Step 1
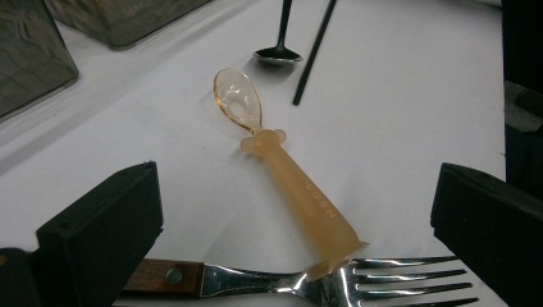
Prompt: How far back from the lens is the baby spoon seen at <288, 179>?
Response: ~0.133 m.

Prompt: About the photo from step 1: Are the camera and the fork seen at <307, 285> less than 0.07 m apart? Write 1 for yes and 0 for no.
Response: 0

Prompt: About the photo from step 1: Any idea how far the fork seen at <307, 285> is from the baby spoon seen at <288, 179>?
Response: ~0.047 m.

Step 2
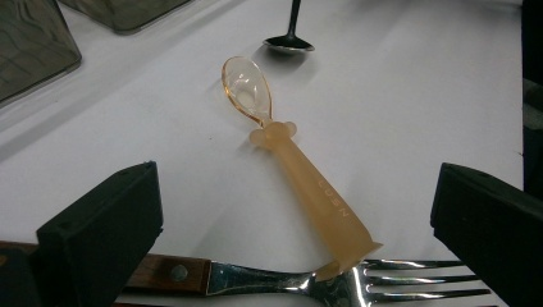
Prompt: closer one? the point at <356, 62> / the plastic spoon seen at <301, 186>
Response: The plastic spoon seen at <301, 186>.

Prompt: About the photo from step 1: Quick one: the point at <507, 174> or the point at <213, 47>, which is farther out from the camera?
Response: The point at <507, 174>.

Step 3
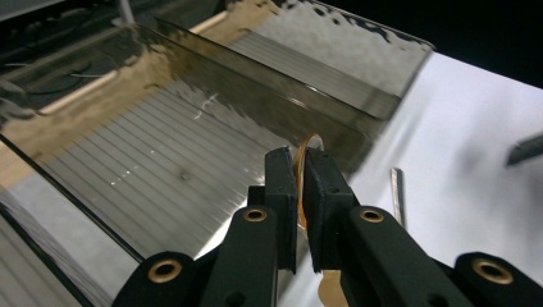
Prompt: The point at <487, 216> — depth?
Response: ~0.254 m.

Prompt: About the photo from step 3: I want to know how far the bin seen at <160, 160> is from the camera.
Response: ~0.264 m.

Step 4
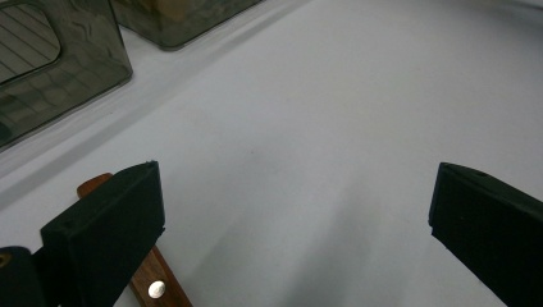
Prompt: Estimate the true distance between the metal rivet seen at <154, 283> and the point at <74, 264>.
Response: ~0.058 m.

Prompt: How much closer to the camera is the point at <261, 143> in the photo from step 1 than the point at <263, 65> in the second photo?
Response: 0.041 m.

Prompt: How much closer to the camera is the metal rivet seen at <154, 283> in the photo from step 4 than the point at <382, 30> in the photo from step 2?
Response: 0.140 m.

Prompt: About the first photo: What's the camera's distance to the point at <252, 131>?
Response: ~0.161 m.

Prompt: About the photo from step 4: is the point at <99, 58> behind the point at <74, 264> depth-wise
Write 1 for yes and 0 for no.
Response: 1

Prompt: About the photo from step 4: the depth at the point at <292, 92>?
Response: ~0.192 m.

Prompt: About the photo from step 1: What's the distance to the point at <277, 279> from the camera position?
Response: ~0.114 m.

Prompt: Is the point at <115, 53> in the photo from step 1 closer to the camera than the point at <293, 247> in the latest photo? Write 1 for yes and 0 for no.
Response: 0

